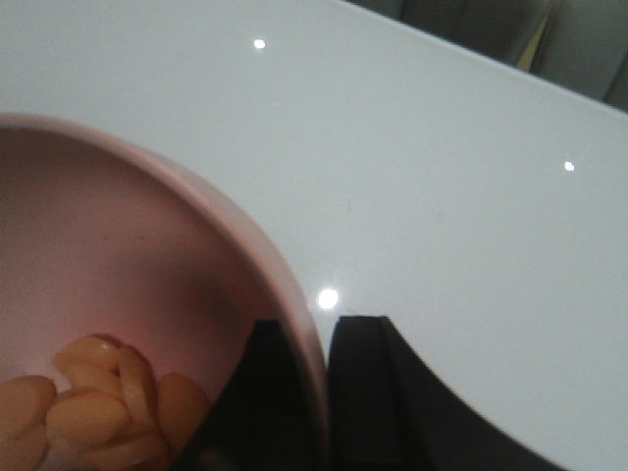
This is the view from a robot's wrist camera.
Out of point 555,25 and point 159,372, which one is the farther away?
a) point 555,25
b) point 159,372
-> a)
Is point 93,211 nearer to the point the photo was taken from than point 289,389?
a) Yes
b) No
-> b)
What's the depth to point 110,172?
a) 14.3 cm
b) 28.7 cm
-> a)
Is point 434,163 further back in the scene than point 204,54?
a) Yes
b) No
-> b)
